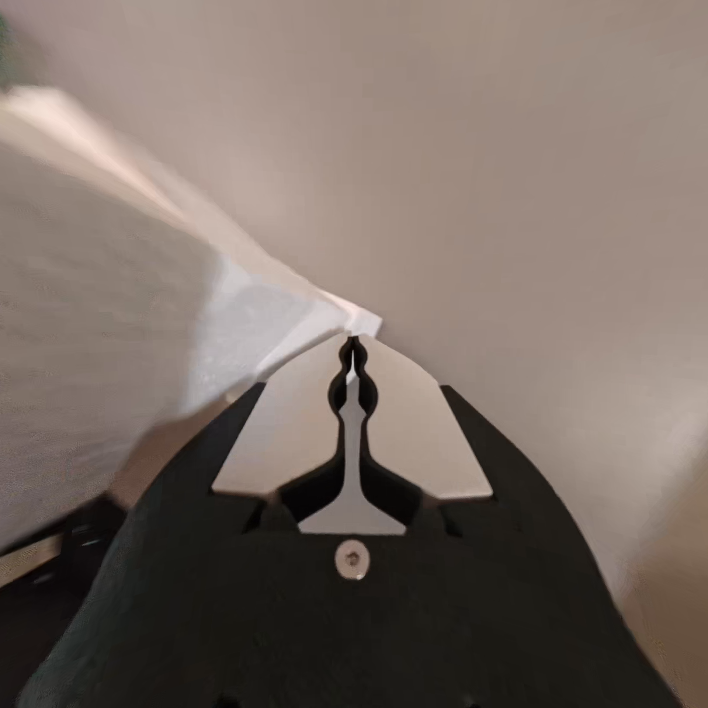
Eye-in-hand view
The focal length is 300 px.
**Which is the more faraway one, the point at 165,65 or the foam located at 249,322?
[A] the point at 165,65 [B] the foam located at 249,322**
A

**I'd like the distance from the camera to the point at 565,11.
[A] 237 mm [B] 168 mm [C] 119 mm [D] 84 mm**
B

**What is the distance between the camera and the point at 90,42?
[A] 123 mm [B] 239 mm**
B

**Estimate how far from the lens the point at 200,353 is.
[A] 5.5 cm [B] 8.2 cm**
B

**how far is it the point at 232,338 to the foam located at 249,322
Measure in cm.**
1.1 cm.

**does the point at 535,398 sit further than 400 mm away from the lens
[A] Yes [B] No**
B

